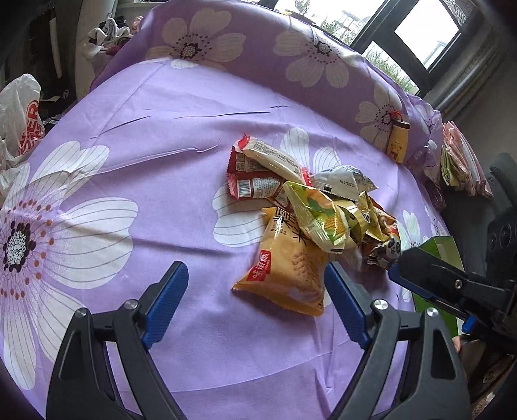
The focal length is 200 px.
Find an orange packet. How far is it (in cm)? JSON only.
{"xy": [288, 275], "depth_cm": 14.6}
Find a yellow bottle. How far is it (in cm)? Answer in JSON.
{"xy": [398, 142], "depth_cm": 48.6}
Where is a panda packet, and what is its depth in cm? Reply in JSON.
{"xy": [386, 246], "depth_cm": 19.6}
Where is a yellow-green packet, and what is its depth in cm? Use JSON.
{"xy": [320, 220], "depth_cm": 16.1}
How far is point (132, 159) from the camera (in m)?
0.157
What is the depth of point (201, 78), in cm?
28.8
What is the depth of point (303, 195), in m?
0.171
